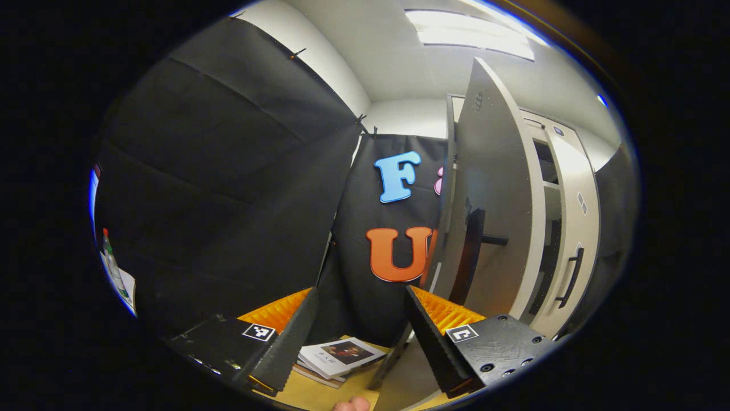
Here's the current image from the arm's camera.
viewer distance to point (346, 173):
1052mm
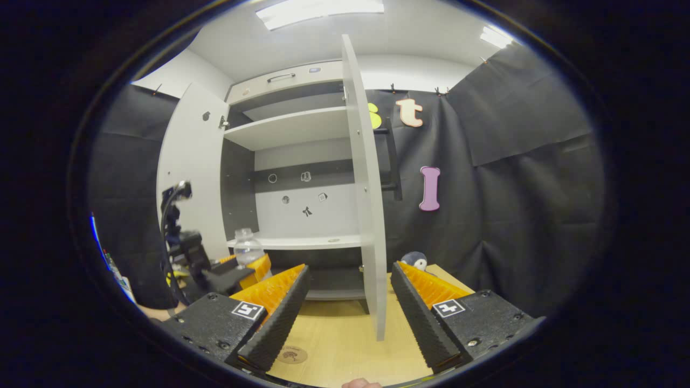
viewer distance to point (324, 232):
758mm
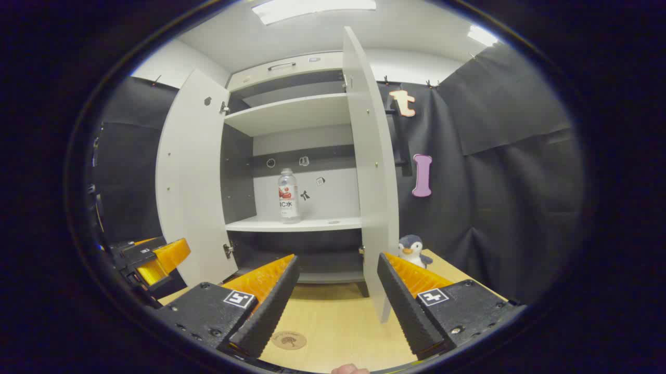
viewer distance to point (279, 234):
794mm
